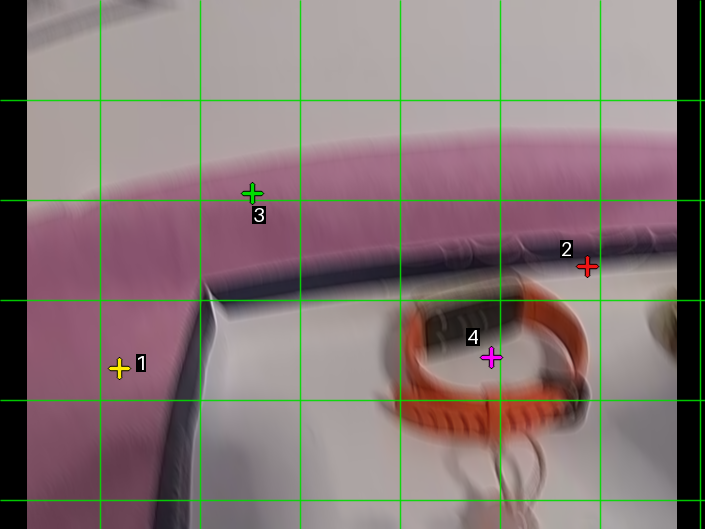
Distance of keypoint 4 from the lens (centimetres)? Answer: 21.9 cm.
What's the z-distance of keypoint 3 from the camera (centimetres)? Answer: Somewhere near 30.2 cm.
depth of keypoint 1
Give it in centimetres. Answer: Maybe 24.9 cm.
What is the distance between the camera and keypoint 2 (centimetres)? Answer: 24.0 cm or so.
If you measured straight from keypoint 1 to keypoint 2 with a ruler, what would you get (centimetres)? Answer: My estimate is 20.8 cm.
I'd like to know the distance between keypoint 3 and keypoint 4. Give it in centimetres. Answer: It comes to 15.1 cm.
